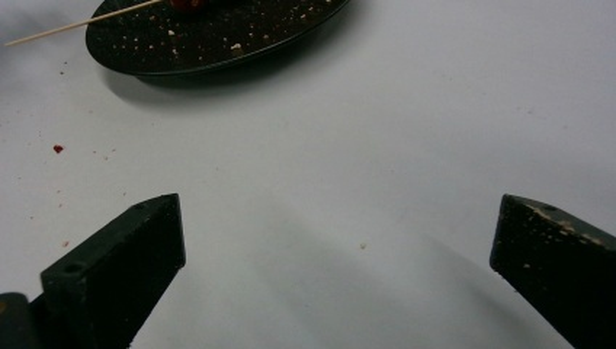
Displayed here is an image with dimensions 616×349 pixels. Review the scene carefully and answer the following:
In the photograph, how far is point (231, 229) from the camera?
13.6 cm

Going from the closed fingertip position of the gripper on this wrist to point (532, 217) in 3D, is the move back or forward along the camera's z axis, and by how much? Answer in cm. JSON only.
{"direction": "back", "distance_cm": 4.3}

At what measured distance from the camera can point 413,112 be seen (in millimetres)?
159

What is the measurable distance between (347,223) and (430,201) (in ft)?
0.12

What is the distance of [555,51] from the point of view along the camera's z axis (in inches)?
6.59

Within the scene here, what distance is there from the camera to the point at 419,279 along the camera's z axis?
0.11m

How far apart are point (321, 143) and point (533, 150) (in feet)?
0.30

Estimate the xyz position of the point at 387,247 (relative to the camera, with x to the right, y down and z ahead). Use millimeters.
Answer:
(30, 28, 120)

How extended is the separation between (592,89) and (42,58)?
380mm

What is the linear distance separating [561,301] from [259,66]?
7.47 inches

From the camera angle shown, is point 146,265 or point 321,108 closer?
point 146,265

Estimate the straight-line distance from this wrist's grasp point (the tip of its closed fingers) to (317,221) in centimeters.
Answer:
2.4

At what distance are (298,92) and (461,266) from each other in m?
0.12

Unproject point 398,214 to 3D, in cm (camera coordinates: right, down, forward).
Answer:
(3.7, 1.6, 12.8)

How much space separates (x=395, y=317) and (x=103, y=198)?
14.7cm

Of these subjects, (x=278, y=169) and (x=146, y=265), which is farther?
(x=278, y=169)

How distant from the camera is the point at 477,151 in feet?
0.46

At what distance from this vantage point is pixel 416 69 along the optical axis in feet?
0.58

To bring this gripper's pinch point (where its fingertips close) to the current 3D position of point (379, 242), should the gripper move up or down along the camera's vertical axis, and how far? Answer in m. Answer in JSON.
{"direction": "down", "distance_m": 0.020}

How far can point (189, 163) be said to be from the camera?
0.16 m

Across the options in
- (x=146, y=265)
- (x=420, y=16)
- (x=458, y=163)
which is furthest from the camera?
(x=420, y=16)

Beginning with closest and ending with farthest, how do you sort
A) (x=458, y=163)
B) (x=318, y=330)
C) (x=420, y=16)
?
1. (x=318, y=330)
2. (x=458, y=163)
3. (x=420, y=16)

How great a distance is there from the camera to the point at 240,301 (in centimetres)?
11.7

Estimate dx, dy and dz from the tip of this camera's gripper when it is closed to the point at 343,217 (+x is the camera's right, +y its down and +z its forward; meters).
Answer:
(0.006, 0.011, 0.019)

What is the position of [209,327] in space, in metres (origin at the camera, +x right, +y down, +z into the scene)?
(-0.035, 0.055, 0.113)

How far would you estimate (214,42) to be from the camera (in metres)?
0.21
